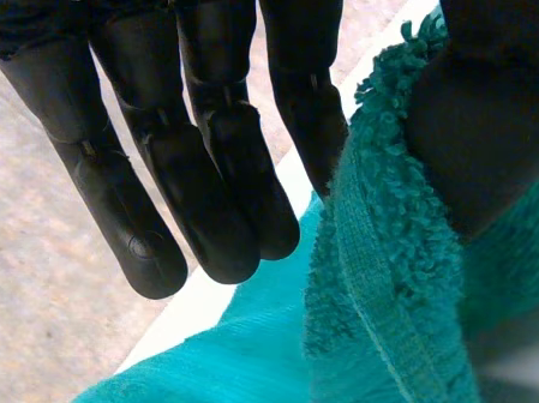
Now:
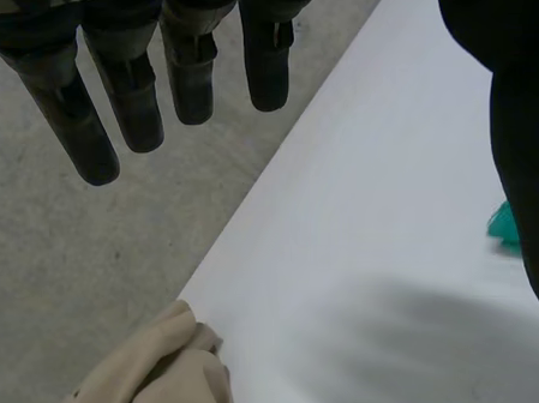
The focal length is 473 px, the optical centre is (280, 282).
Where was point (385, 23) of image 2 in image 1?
hidden
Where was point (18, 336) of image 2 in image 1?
out of view
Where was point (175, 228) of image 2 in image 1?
[114, 308]
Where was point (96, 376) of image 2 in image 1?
out of view
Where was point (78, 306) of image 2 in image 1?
out of view
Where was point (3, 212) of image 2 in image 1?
out of view
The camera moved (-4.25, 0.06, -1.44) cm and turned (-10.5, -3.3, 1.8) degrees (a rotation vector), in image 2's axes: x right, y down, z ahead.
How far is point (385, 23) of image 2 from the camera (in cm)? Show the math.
Same point in image 1: hidden, so can't triangulate
Depth by eye ≈ 61.9 cm
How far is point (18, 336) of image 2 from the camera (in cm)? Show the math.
Same point in image 1: out of view, so can't triangulate
Depth by eye ≈ 60.4 cm
